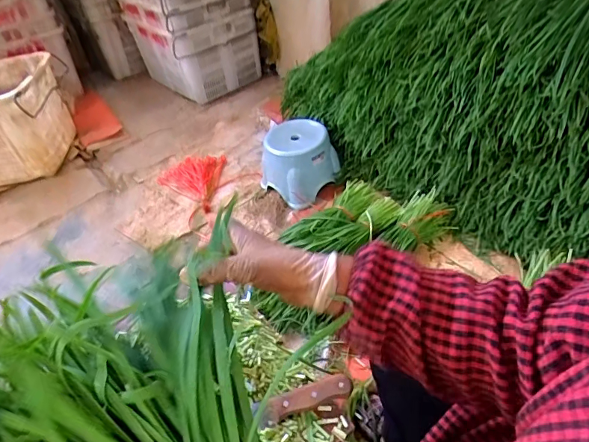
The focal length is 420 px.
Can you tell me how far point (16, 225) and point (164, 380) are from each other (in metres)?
1.325

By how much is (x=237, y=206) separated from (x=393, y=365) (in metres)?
0.974

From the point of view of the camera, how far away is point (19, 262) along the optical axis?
4.048 ft

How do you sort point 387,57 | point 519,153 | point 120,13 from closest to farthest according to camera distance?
1. point 519,153
2. point 387,57
3. point 120,13

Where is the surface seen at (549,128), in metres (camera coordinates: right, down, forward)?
(0.520, -0.189, 0.856)

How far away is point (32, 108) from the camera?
4.532ft

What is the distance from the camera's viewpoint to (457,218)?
1100 mm

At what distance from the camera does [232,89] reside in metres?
1.740

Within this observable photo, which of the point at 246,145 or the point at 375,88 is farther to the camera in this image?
the point at 246,145

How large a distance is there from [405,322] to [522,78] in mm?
737

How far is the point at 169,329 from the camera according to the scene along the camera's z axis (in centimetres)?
38.0

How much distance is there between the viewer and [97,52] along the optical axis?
6.095 ft

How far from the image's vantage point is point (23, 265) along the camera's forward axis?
1235 mm

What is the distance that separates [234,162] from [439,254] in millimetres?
769

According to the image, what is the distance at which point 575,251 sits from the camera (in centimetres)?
91.4

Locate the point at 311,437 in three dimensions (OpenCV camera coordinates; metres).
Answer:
(0.022, 0.284, 0.550)

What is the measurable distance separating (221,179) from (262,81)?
1.822 ft

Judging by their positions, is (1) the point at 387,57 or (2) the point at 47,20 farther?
(2) the point at 47,20

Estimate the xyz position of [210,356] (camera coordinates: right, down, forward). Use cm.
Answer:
(-7.0, 11.4, 35.1)

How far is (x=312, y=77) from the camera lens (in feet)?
4.216

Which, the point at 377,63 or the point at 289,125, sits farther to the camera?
the point at 289,125

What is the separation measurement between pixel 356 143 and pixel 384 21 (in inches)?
14.03

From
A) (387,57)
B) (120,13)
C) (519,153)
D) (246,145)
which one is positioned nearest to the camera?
(519,153)
